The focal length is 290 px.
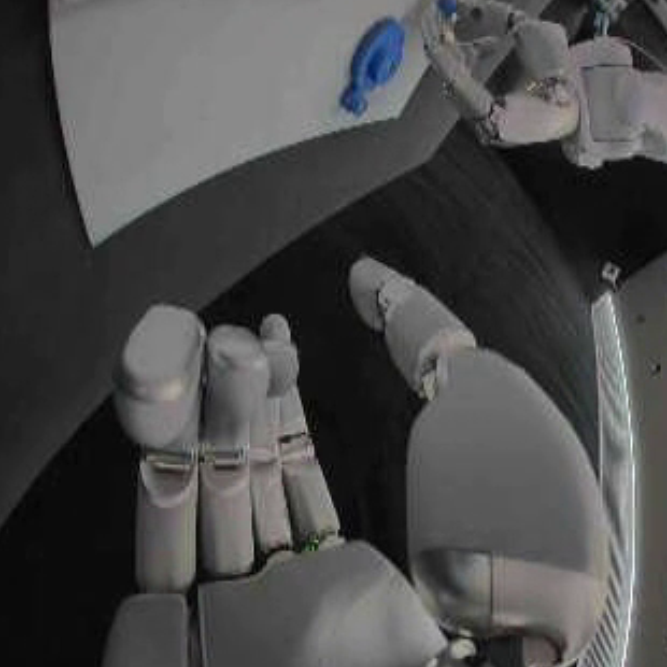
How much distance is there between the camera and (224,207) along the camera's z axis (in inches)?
10.11

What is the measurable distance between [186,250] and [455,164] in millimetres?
2039

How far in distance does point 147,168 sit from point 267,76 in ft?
0.295

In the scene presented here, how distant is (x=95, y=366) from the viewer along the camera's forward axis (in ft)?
0.721

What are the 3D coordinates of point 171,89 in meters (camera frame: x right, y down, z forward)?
(-0.084, -0.103, 0.120)

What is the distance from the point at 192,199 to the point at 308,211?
224mm

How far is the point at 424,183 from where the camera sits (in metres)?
1.571

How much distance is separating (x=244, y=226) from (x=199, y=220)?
7.2cm

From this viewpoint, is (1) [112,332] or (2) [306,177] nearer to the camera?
(1) [112,332]

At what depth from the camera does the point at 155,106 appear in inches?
4.71

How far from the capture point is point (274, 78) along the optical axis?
0.561 ft

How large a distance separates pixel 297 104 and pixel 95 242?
16.8 centimetres

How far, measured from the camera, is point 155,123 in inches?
5.02

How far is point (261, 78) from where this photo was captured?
163 mm

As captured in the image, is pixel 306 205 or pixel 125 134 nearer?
pixel 125 134

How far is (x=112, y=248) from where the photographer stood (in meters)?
0.171

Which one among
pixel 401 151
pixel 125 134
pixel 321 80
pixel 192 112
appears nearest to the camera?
pixel 125 134

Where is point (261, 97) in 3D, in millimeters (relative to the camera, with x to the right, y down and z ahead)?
(-50, -132, 176)

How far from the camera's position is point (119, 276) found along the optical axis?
192 mm

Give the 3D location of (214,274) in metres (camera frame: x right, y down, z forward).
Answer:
(-0.136, -0.056, 0.316)

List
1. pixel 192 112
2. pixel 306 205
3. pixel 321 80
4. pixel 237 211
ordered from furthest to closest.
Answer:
1. pixel 306 205
2. pixel 237 211
3. pixel 321 80
4. pixel 192 112

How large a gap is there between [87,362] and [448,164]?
2.086 meters

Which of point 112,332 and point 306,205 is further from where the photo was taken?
point 306,205
